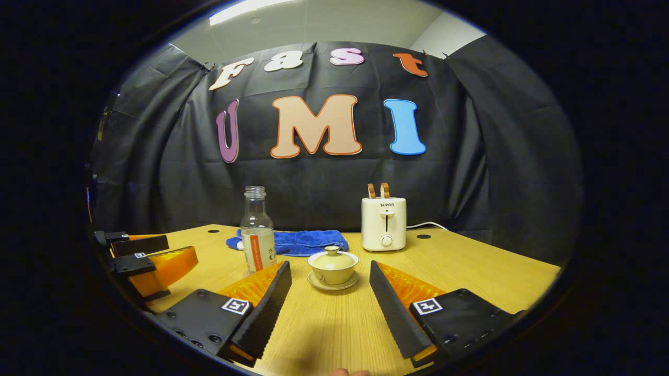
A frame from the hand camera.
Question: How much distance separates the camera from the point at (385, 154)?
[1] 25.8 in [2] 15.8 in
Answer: [1] 25.8 in

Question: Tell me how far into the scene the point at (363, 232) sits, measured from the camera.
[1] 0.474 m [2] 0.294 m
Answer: [1] 0.474 m

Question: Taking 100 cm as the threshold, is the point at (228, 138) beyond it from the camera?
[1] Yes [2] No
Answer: [2] No

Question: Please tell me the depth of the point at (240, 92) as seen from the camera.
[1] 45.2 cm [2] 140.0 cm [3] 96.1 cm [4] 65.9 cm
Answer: [4] 65.9 cm

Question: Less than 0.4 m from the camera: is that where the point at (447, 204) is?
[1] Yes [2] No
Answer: [2] No

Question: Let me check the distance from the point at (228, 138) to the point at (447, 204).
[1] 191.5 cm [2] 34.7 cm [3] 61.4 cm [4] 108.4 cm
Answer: [4] 108.4 cm

